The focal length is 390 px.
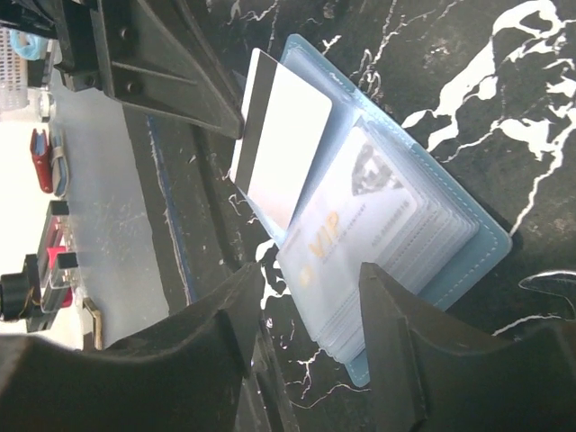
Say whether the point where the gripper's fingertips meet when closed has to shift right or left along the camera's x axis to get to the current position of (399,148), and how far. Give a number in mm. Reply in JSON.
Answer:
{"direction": "right", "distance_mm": 44}

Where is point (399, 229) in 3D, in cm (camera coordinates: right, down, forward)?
(4.3, 0.5, 14.8)

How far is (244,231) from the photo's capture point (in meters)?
0.276

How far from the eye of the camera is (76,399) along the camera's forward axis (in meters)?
0.042

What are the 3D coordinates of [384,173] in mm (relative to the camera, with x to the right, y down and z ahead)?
(39, -17, 156)

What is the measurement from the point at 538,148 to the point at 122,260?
480 mm

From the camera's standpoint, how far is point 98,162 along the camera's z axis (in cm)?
57.5

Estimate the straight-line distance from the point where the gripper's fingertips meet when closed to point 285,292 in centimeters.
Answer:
9.6

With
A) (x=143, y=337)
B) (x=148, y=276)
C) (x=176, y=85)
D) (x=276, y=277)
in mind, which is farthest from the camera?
(x=148, y=276)

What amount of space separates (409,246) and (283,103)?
9.8 cm

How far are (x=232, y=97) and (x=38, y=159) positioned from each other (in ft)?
2.211

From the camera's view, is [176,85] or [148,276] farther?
[148,276]

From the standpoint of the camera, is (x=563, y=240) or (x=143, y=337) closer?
(x=143, y=337)

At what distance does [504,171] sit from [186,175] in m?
0.274

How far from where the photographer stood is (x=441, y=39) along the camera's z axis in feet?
0.501

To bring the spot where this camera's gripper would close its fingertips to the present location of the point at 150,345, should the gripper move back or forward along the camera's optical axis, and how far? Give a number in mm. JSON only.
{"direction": "back", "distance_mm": 78}

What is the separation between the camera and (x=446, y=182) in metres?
0.149

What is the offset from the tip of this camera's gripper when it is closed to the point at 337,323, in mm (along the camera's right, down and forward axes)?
(20, 30, 29)

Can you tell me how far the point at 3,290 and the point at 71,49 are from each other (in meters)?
0.899

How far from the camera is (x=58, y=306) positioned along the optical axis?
0.899 metres

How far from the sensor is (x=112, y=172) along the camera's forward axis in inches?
20.56

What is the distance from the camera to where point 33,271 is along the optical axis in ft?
3.089

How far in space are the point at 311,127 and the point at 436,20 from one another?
0.231 ft

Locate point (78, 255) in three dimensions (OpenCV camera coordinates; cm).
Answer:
(-37.2, 7.0, 71.8)

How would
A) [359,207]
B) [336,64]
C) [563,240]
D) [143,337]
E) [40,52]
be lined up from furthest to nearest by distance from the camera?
[40,52], [336,64], [359,207], [563,240], [143,337]

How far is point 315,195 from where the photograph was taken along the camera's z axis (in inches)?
7.71

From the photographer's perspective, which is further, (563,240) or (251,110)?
(251,110)
